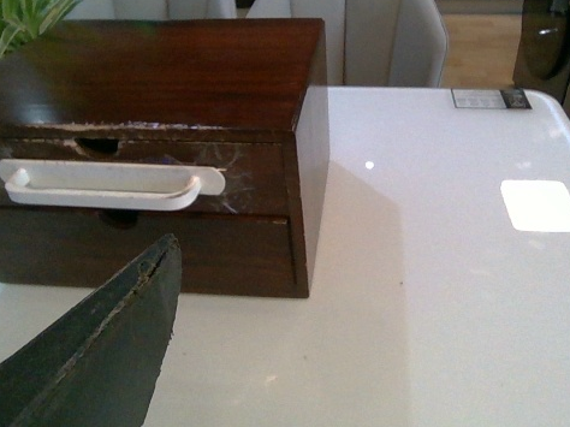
### If you want to line up with the white bar handle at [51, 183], is it a left or a right move?
left

### would 30in of forward travel leave the gripper short of the white bar handle
no

